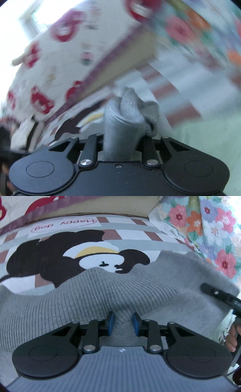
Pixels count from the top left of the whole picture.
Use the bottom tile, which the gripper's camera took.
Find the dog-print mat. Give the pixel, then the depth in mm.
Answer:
(60,245), 278 mm

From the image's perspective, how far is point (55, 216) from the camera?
0.363m

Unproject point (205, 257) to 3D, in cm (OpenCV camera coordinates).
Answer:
(45.1, -17.8, 46.3)

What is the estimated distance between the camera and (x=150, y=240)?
41.9cm

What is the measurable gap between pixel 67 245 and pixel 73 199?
267 millimetres

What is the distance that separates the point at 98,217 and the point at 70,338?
515mm

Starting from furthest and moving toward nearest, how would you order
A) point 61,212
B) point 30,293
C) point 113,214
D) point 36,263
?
point 113,214 → point 61,212 → point 36,263 → point 30,293

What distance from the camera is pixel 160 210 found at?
51.1 cm

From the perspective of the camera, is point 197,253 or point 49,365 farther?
point 197,253

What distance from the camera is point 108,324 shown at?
10.2 centimetres

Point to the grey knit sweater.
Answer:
(105, 292)

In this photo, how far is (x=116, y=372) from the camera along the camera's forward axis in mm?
45

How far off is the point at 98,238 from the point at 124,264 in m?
0.137

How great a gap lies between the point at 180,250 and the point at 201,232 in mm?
269

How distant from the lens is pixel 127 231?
0.404m

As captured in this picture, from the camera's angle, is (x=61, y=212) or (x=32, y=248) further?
(x=61, y=212)

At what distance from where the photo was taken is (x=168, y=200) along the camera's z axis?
0.448 meters

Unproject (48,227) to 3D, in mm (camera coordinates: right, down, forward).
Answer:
(-281, -245, 315)

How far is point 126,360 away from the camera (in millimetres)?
52
